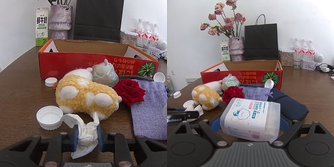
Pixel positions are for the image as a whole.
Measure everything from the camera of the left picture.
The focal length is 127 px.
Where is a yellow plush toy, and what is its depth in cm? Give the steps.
Position in the image: (86, 98)
Endpoints: (64, 75), (105, 119)
Apparent size = √((105 − 64)² + (119 − 75)²) = 60 px
Actual size ≈ 9.5 cm
Depth = focal length × actual size / apparent size = 127 × 9.5 / 60 = 20.1 cm
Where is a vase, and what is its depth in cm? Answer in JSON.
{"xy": [60, 20], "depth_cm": 56.0}
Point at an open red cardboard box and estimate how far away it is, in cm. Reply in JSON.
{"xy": [72, 64], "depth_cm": 28.8}
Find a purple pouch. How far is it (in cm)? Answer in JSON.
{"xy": [150, 115], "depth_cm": 21.4}
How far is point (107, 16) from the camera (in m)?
0.57
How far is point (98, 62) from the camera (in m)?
0.29
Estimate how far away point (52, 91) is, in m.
0.26
